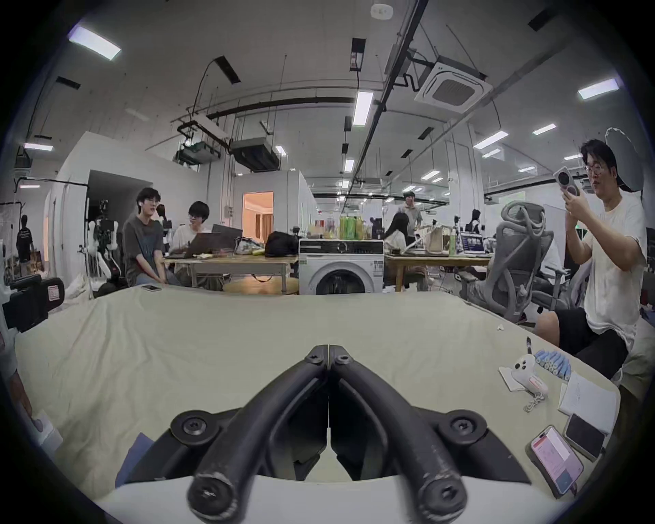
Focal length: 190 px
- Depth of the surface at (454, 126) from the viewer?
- 151.7 in
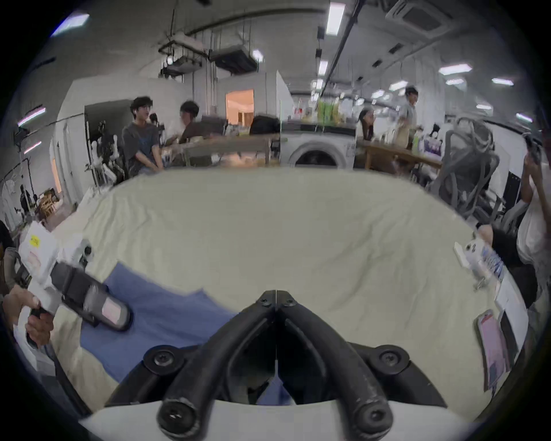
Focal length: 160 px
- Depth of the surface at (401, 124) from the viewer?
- 34.9 in
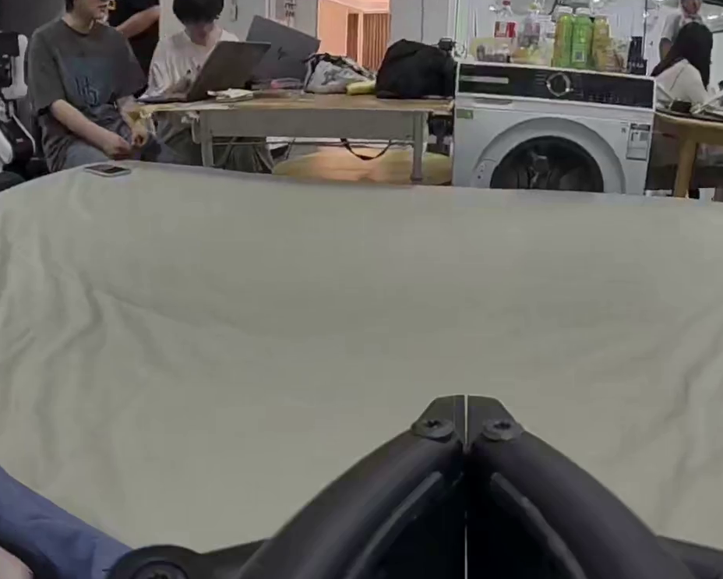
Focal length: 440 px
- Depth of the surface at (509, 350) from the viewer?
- 15.5 in
